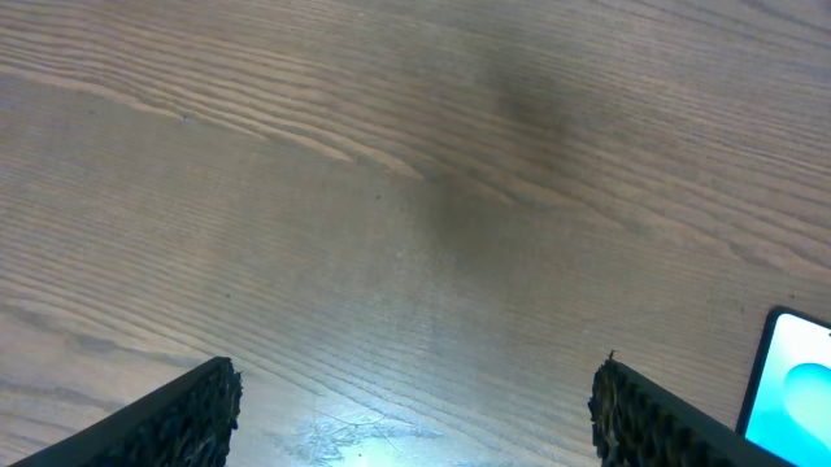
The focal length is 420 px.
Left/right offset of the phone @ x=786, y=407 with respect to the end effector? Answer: Compared with the fingertips, the phone @ x=786, y=407 sits off to the side by 25.4cm to the right.
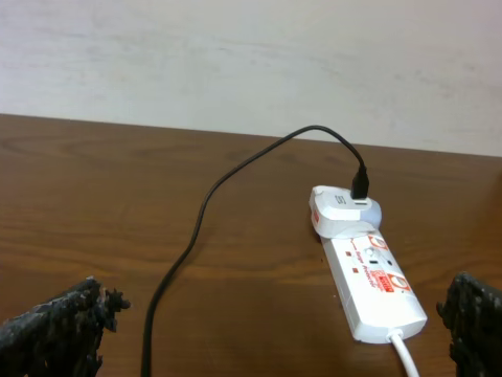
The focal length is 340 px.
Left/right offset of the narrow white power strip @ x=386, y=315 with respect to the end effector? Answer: Compared with the fingertips, the narrow white power strip @ x=386, y=315 sits off to the side by 9.6cm to the right.
